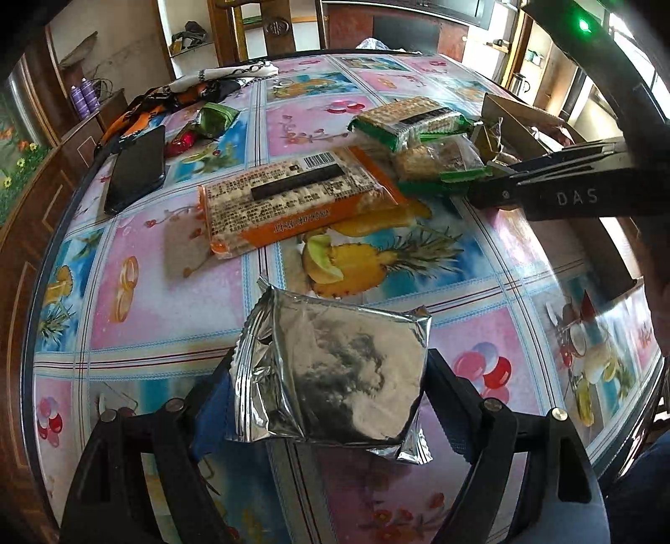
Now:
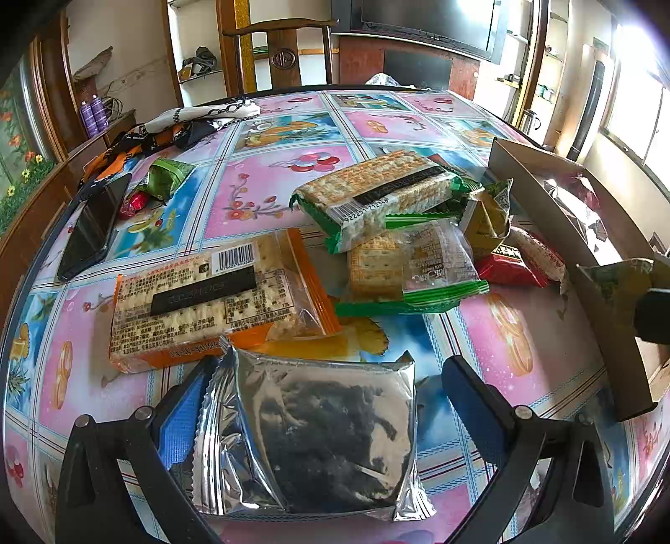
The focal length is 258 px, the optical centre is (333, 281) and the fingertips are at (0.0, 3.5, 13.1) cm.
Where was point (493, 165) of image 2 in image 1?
[485, 114]
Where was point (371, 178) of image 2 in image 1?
[405, 112]
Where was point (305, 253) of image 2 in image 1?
[367, 158]
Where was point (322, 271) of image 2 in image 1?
[381, 168]
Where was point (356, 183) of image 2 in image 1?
[396, 114]
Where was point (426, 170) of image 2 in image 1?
[441, 108]
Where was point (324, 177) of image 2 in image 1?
[370, 111]
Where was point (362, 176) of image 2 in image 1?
[398, 110]
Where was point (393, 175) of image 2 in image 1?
[419, 110]
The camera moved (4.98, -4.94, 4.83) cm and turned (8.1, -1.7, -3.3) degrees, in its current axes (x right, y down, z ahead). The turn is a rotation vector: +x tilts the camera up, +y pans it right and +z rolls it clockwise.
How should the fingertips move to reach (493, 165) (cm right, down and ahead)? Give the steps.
Same point in image 1: (485, 114)
Lens distortion: too large to triangulate
Depth by eye: about 23.1 cm
Right of the camera: about 18.2 cm
Down from the camera: about -13.2 cm
Offset = (right, down, depth) - fingertips = (18.2, -13.2, 23.1) - (0.0, 3.5, 13.1) = (18.2, -16.7, 10.0) cm
Would closing now pinch that exact spot? no
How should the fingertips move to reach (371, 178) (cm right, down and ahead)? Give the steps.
Same point in image 1: (405, 112)
Lens distortion: too large to triangulate
Depth by eye: about 13.9 cm
Right of the camera: about 2.2 cm
Down from the camera: about -5.9 cm
Offset = (right, down, depth) - fingertips = (2.2, -5.9, 13.9) - (0.0, 3.5, 13.1) = (2.2, -9.4, 0.8) cm
Would closing now pinch that exact spot? no
